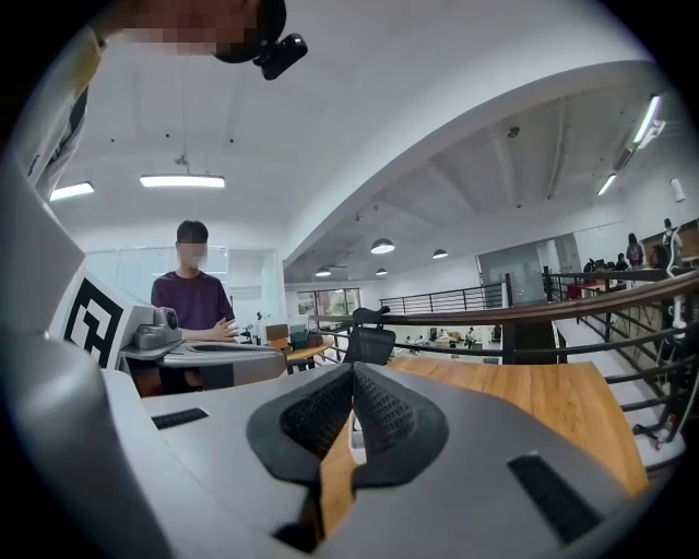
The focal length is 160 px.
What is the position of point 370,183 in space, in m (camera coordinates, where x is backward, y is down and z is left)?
(-1.349, -0.856, -0.154)

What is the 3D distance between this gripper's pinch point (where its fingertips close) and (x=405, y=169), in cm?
150.4

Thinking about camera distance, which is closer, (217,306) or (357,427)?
(357,427)

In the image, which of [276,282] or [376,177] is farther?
[276,282]

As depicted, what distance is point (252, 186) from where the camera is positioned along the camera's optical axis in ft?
8.790

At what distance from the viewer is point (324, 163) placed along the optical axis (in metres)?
1.977

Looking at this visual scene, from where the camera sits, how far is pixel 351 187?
149.5cm

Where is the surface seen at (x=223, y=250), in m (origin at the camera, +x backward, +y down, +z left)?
(-2.586, -0.549, 2.402)

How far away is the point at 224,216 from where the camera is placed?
8.473 ft

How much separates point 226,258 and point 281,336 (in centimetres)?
233.1

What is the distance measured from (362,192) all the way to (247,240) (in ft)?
8.162

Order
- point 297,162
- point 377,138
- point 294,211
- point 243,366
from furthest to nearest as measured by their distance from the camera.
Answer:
1. point 294,211
2. point 297,162
3. point 377,138
4. point 243,366

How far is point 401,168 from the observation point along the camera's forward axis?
1173 millimetres

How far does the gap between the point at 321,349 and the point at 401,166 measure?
167.1cm

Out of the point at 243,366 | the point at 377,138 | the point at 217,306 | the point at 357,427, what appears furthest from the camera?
the point at 377,138

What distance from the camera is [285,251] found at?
3117mm

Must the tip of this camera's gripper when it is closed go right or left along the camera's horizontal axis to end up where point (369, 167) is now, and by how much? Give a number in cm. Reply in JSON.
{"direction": "right", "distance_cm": 15.0}

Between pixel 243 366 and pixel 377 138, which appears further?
pixel 377 138

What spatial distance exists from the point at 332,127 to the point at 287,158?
0.969 meters

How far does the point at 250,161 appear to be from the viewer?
7.078 ft

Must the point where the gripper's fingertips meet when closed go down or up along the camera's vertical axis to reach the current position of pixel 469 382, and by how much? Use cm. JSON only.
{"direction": "down", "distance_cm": 35.7}

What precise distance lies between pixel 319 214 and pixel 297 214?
93.8cm

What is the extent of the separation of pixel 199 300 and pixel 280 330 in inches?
26.63

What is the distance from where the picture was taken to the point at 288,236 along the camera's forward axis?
3050 mm

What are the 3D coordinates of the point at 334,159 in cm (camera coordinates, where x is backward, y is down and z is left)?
(-177.5, -148.2, 23.0)

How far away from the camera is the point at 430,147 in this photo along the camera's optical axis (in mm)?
947

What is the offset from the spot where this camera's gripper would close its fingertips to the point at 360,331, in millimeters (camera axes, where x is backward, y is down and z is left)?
(-1275, 385, -71)
